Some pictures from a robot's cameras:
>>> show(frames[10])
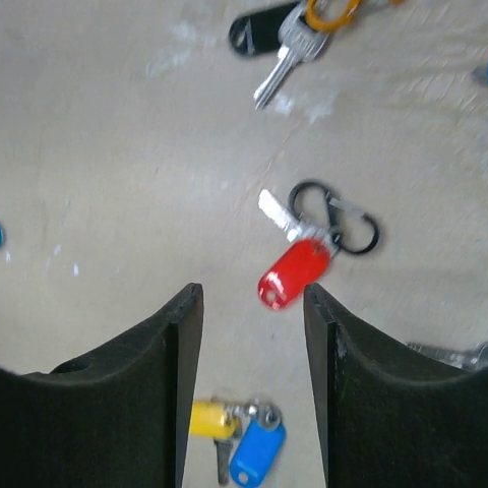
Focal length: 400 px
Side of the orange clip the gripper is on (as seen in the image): left
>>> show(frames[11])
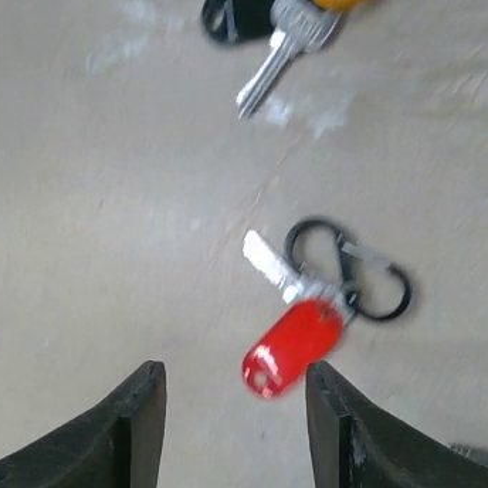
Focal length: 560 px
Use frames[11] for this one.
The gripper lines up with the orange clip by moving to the right.
